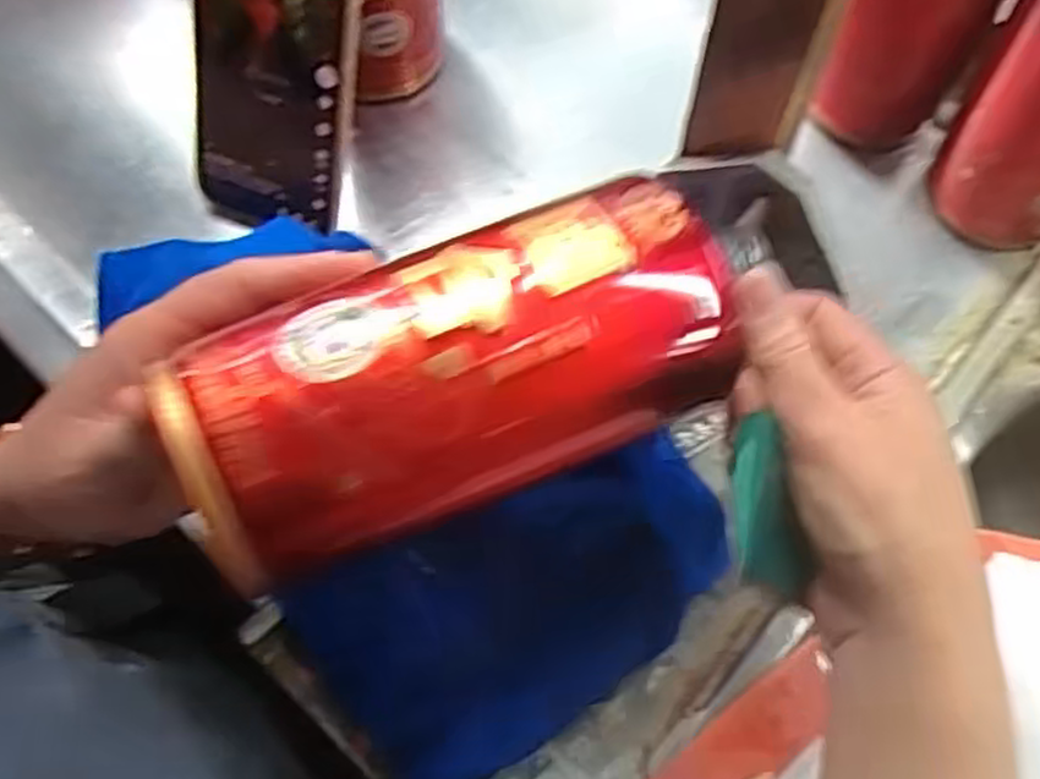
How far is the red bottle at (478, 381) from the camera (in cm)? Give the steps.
Edges: (181, 485), (729, 262)
Real size ≈ 18.0 cm
Size in the image = sqrt((729 - 181)^2 + (485 - 262)^2) = 592 px
Focal length ≈ 910 px
Distance = focal length * real size / size in the image = 910 * 18.0 / 592 = 27.7 cm
